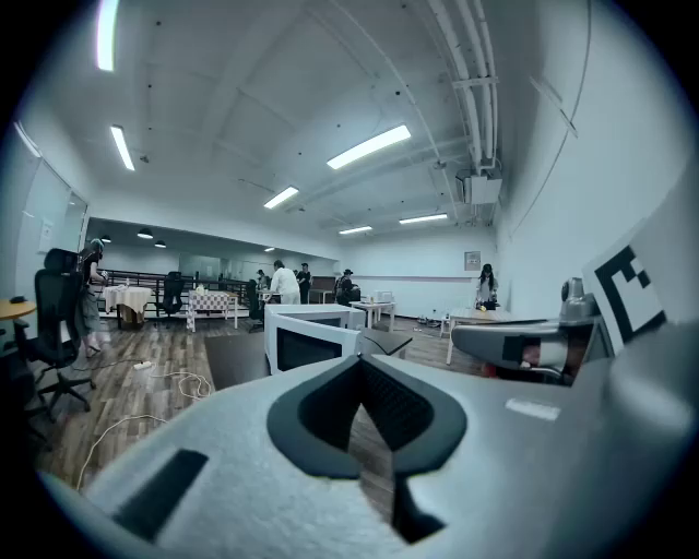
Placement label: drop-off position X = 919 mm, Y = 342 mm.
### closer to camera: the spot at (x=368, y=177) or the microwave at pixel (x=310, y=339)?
The microwave at pixel (x=310, y=339)

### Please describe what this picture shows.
A wide-angle view from a gripper shows a large room with a wood-look floor, a white boxy appliance on a dark table, office chairs, and several people near tables in the background.

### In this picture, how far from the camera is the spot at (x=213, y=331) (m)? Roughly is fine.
2.7 m

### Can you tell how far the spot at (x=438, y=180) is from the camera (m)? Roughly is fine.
3.0 m

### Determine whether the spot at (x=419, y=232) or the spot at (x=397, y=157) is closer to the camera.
The spot at (x=397, y=157)

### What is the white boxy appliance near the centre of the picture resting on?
A dark table

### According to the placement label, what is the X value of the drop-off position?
919 mm

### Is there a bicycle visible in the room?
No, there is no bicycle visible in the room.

